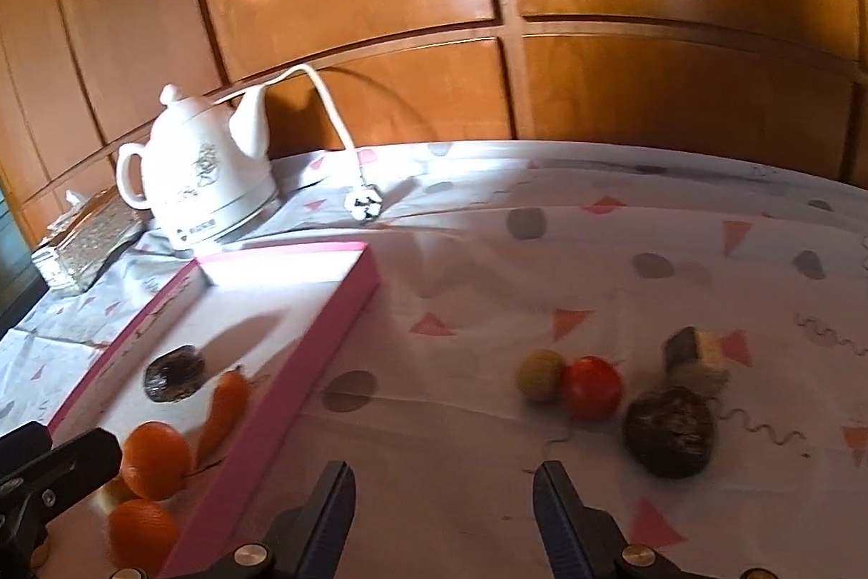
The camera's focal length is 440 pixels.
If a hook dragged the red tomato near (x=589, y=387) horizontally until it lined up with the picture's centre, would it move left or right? left
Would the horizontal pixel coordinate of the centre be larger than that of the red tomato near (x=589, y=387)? no
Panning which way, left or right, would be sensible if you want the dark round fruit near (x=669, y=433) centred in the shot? right
